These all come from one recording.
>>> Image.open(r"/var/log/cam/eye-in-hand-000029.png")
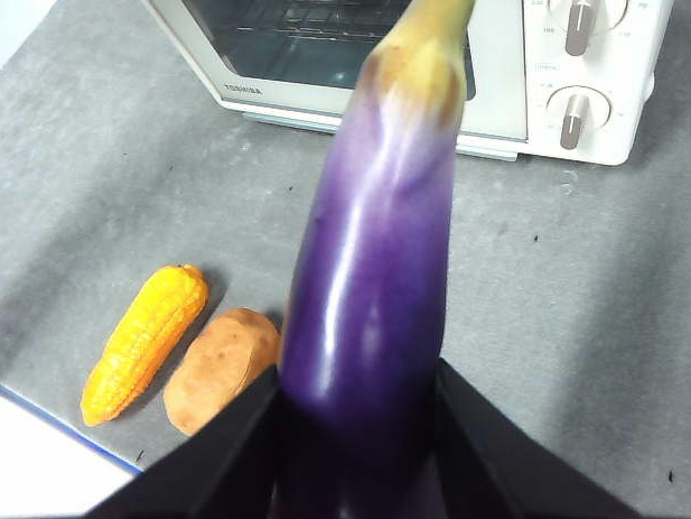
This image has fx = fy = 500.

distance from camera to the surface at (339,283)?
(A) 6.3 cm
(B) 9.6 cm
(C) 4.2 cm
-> (B)
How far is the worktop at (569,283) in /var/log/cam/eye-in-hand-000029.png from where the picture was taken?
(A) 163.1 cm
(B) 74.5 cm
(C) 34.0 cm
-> (C)
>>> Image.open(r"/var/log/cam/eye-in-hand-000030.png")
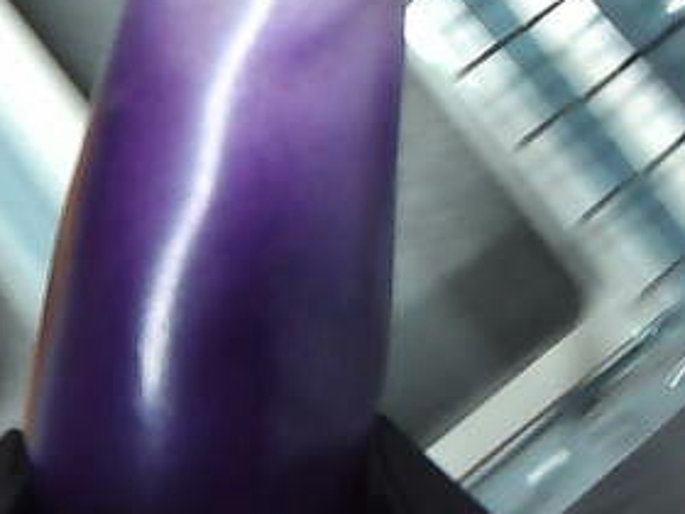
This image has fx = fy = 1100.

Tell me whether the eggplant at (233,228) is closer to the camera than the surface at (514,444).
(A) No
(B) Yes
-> (B)
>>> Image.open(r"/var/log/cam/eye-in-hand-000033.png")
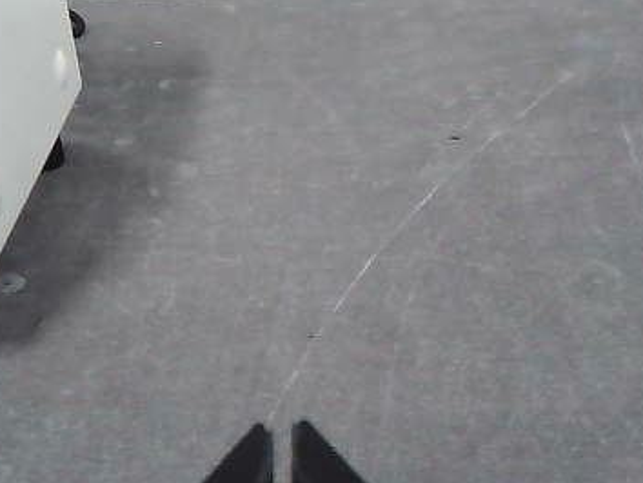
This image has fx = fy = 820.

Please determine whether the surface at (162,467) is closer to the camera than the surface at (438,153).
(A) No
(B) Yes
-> (B)
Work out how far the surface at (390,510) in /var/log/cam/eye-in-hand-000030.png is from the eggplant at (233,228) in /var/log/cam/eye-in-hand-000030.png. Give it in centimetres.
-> 2.9 cm
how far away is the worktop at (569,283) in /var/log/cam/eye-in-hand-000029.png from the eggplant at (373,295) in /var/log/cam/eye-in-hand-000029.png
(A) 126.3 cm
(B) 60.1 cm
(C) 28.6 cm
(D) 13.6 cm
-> (C)
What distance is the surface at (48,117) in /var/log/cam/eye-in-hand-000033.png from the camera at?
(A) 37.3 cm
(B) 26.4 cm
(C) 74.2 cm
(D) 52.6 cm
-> (A)
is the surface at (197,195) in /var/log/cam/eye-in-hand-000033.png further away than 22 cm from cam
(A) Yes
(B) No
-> (A)
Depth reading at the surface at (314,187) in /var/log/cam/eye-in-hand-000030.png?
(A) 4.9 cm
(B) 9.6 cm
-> (B)
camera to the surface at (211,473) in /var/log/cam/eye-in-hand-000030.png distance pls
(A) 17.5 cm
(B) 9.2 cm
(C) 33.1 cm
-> (B)
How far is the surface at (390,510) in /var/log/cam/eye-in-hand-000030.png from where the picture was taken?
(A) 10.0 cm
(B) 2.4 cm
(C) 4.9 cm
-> (A)
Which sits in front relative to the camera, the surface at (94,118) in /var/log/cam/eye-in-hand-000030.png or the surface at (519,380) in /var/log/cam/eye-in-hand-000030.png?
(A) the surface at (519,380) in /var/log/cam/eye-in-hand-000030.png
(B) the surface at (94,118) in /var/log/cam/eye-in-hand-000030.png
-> (B)
